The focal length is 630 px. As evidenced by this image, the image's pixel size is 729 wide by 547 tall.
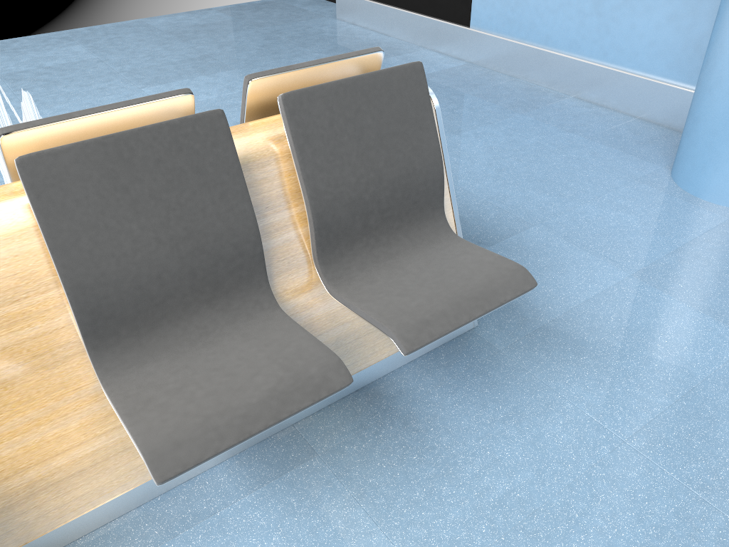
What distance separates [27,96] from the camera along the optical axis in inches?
101

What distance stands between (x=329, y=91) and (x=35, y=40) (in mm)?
4994

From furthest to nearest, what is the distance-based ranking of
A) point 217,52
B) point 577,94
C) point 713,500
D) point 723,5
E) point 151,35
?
point 151,35 > point 217,52 > point 577,94 > point 723,5 > point 713,500

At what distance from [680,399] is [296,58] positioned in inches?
158

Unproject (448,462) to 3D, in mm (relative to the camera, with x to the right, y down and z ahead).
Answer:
(237, 531, 1775)

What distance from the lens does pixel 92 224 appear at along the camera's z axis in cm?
144

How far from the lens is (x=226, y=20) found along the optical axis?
6.09 m

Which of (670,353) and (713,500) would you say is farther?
(670,353)

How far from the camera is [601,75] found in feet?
13.1

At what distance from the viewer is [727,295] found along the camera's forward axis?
240 cm

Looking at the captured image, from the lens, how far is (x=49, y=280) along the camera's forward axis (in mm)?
1472

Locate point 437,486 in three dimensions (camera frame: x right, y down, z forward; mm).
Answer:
(198, 576, 1711)

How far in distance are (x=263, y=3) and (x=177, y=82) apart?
8.53 ft

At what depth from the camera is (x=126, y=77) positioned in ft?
15.3

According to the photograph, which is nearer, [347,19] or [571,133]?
[571,133]

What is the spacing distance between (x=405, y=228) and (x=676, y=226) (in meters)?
1.52

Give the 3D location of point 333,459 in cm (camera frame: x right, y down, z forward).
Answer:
(-9, 53, 179)

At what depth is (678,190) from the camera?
3.10m

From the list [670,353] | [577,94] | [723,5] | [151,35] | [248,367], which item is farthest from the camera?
[151,35]

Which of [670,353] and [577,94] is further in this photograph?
[577,94]

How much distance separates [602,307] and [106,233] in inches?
68.6

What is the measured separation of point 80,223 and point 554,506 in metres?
1.37

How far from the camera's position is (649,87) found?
3.77 meters
